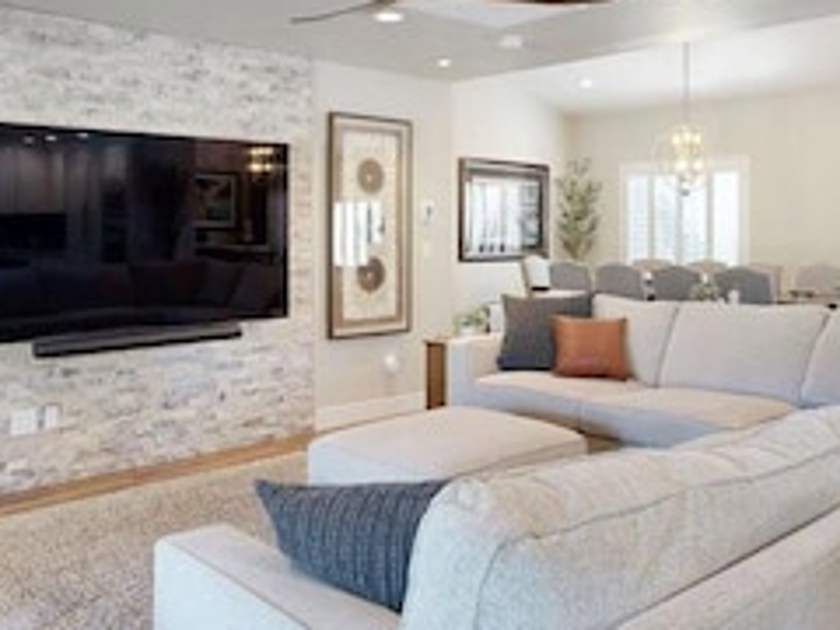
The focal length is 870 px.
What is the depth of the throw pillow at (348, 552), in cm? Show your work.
Edge pixels: (254, 486), (444, 486)
True size ≈ 32.9 cm
Size in the image = 444 − 254 = 190 px
Depth = focal length × true size ÷ size in the image = 870 × 32.9 ÷ 190 = 150.6 cm
